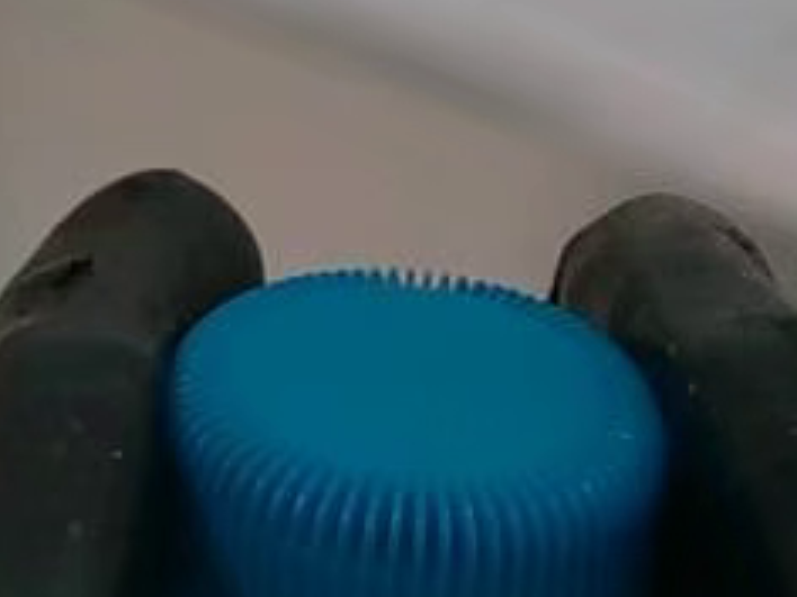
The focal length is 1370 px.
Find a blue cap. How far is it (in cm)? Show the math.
Location: (423, 460)
Opposite edges: (185, 488), (644, 549)
Size in pixels = sqrt((644 - 185)^2 + (549 - 488)^2) = 463 px
Actual size: about 2.4 cm
Distance from the camera = focal length * actual size / size in pixels = 1370 * 2.4 / 463 = 7.1 cm
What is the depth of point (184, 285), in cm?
8.7
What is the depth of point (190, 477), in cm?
7.2
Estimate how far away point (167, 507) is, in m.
0.072
